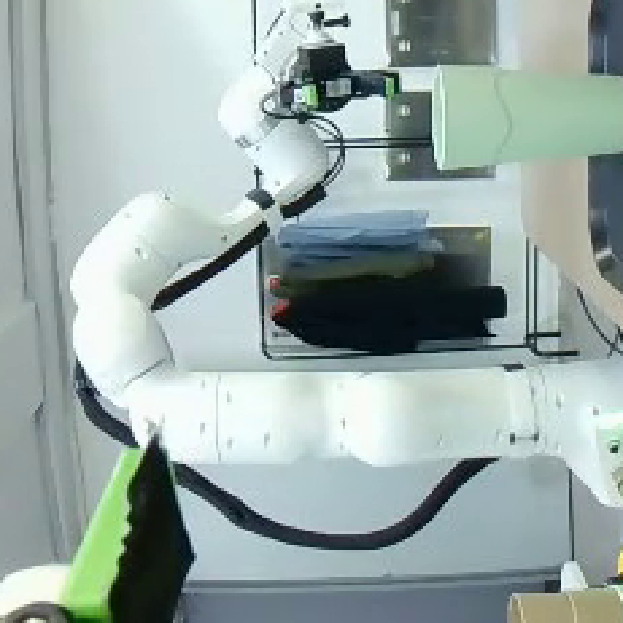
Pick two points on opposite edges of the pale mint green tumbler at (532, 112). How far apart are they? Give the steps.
True span: about 6.9 cm
Edge pixels: (532, 74), (532, 160)
Span in pixels = 160 - 74 = 86 px
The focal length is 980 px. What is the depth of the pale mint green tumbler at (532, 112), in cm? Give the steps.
Distance = focal length * true span / span in pixels = 980 * 6.9 / 86 = 78.6 cm
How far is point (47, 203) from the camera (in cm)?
424.8
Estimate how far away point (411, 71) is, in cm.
443.9
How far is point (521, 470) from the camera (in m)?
4.60
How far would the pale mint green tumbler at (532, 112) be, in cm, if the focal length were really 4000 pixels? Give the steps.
Distance = focal length * true span / span in pixels = 4000 * 6.9 / 86 = 320.9 cm
